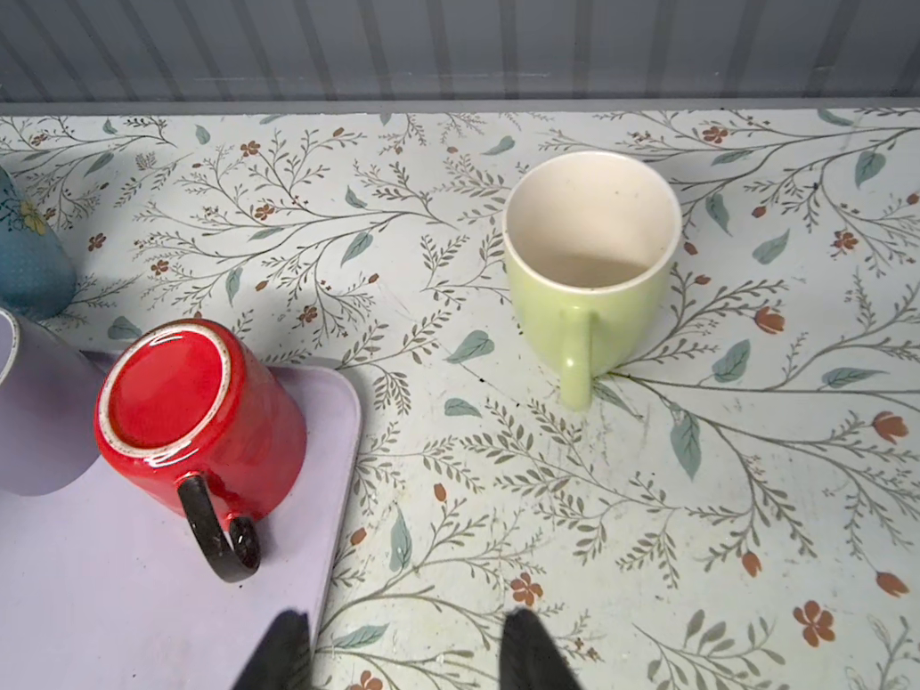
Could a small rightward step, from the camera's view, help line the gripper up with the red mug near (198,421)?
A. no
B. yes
A
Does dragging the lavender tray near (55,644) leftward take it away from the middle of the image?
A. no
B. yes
B
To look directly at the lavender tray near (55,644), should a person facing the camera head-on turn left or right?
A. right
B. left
A
